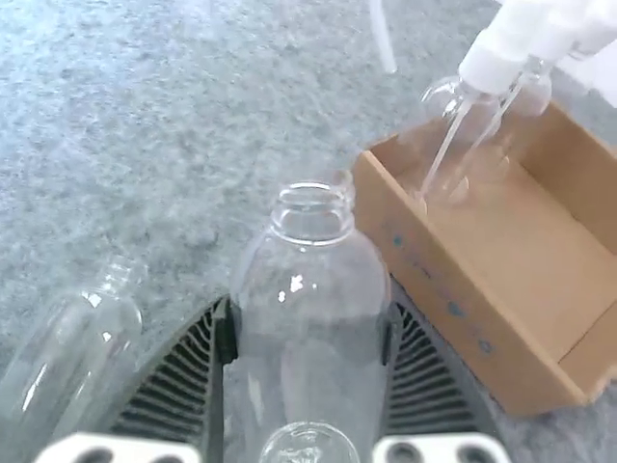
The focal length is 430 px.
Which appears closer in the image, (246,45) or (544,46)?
(544,46)

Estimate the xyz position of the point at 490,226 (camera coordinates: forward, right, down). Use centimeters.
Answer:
(31.8, 12.6, -0.4)

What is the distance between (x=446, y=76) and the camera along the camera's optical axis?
1.339 feet

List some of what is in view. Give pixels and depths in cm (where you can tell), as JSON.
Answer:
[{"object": "clear open-necked bottle", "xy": [309, 289]}, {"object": "capped bottles", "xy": [463, 105]}, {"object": "box", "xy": [463, 289], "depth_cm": 22.3}]

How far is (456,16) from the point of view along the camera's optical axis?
472 mm

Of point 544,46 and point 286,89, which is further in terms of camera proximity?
point 286,89

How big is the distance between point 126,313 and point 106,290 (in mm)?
17

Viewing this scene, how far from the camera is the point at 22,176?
26.0 cm

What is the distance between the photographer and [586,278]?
30.9 centimetres

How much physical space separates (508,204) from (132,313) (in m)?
0.27

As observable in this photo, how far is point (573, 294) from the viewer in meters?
0.30

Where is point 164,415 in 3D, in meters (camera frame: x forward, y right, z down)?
(0.083, -0.029, 0.035)

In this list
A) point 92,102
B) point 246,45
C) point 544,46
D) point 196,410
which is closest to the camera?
point 196,410

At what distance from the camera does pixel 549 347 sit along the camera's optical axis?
0.28 meters

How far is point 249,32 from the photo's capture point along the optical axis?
1.246ft

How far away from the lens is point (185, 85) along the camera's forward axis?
1.073 ft

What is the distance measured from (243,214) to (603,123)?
0.37 m

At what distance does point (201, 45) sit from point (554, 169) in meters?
0.29
